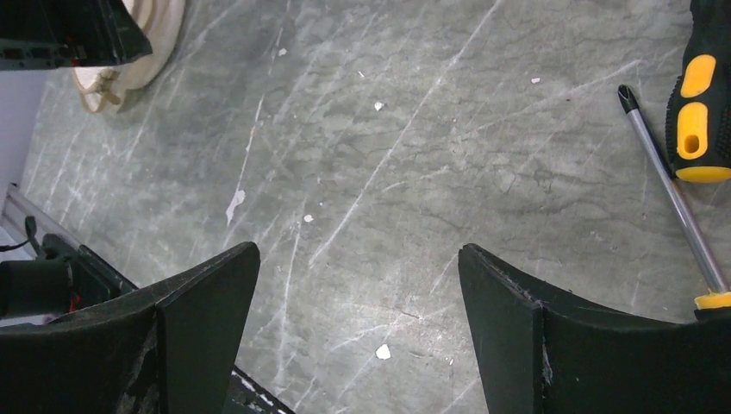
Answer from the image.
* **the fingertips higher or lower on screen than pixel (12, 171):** lower
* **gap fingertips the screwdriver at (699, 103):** 15 cm
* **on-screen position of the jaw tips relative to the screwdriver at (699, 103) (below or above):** below
